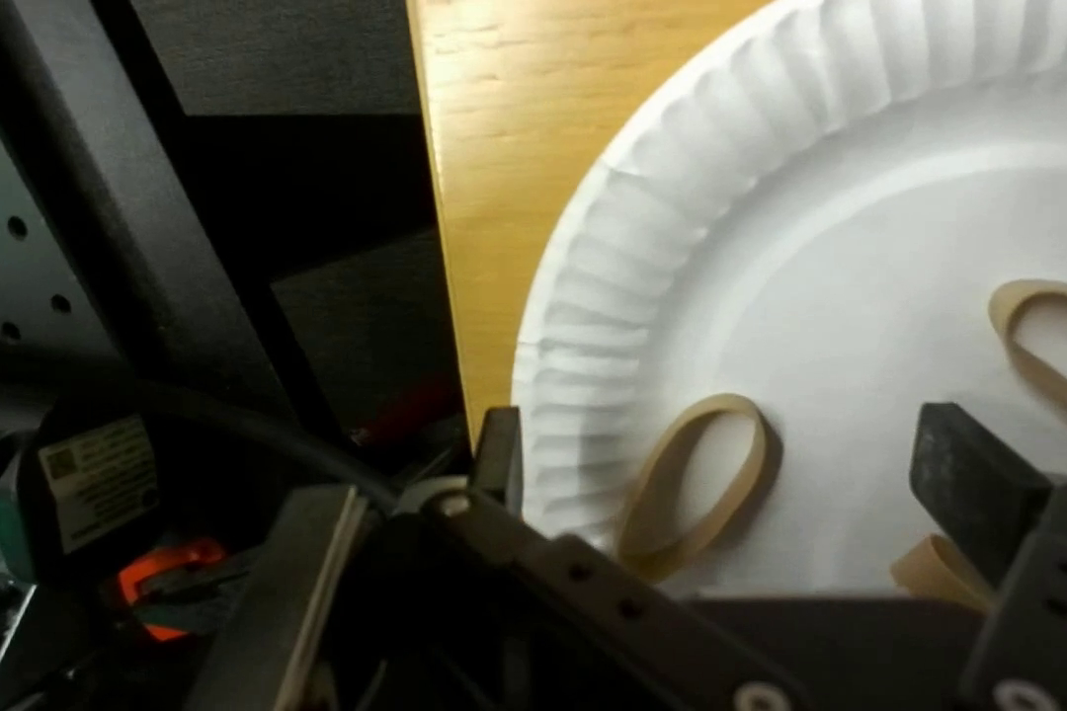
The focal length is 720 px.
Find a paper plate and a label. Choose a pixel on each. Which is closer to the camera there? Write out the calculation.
Paper plate: at (897, 154), depth ≈ 15.4 cm
Label: at (99, 465), depth ≈ 19.8 cm
Compare the depths: 15.4 < 19.8
Closer: paper plate
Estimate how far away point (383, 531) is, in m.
0.116
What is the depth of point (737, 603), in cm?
9.6
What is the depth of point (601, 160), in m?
0.164
